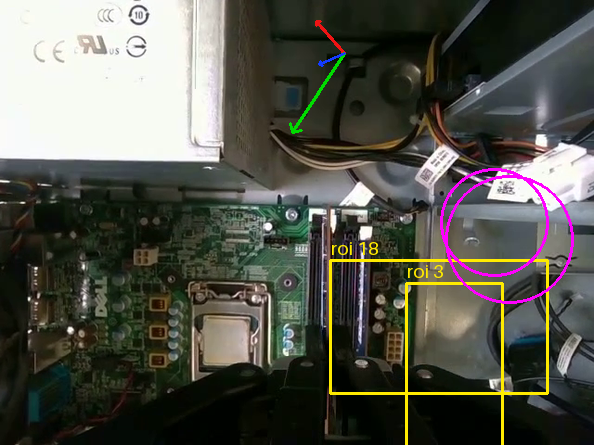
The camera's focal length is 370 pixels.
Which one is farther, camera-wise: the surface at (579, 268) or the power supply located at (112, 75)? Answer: surface at (579, 268)
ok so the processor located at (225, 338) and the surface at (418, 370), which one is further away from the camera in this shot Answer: processor located at (225, 338)
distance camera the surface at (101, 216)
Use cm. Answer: 23.5
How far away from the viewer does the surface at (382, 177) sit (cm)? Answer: 24.2
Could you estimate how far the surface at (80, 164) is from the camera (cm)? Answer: 10.2
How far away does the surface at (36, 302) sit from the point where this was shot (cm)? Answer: 23.5
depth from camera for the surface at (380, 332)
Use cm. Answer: 22.8
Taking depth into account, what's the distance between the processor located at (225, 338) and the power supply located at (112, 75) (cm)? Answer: 18.0
